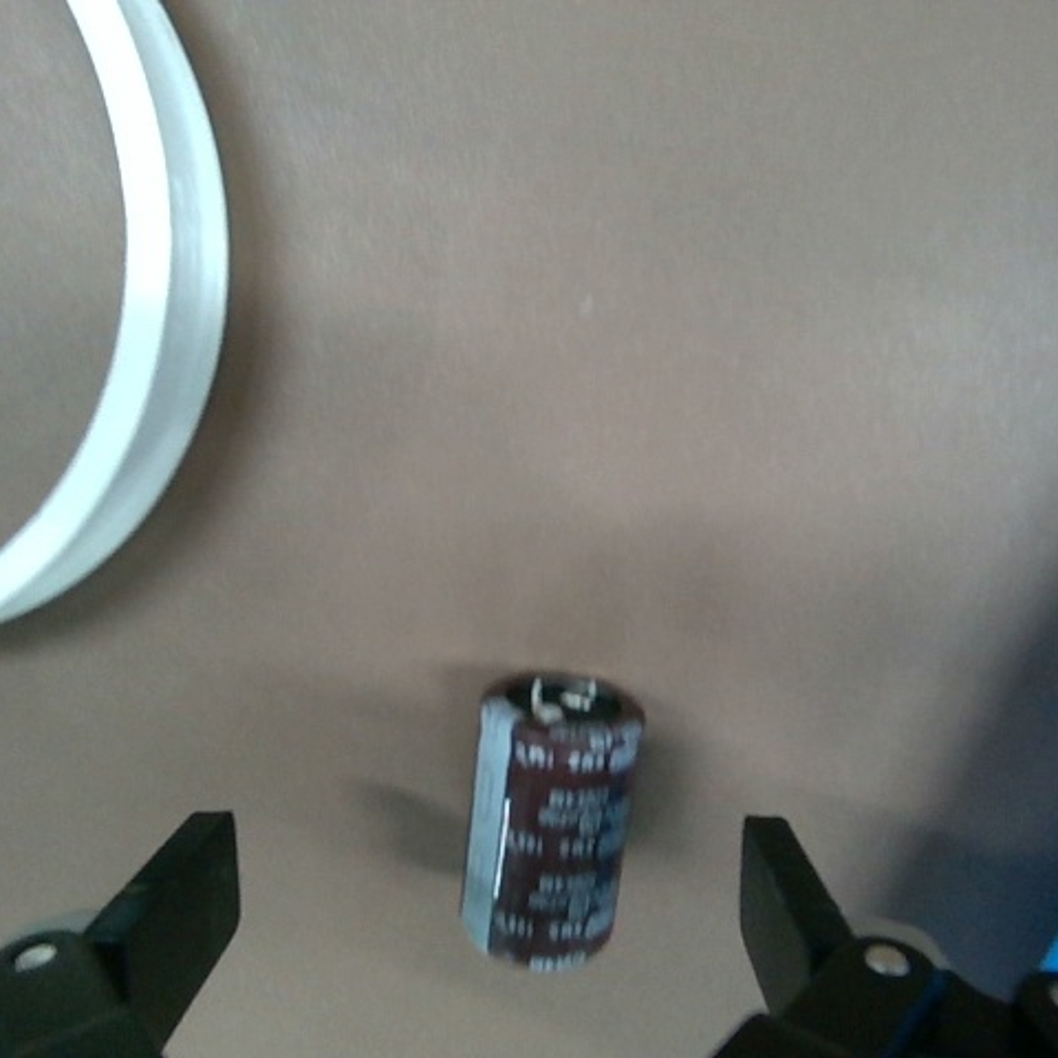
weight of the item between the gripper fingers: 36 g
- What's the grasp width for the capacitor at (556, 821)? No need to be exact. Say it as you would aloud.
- three centimetres
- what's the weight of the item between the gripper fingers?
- 36 g
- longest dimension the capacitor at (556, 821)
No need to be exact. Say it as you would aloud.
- five centimetres
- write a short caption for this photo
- a capacitor between open gripper jaws
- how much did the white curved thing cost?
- can't tell from the photo
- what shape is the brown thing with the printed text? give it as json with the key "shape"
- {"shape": "cylinder"}
